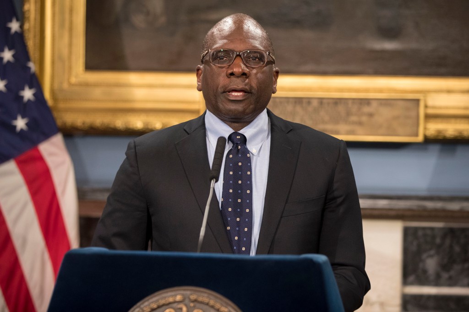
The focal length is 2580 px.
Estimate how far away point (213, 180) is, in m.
5.17
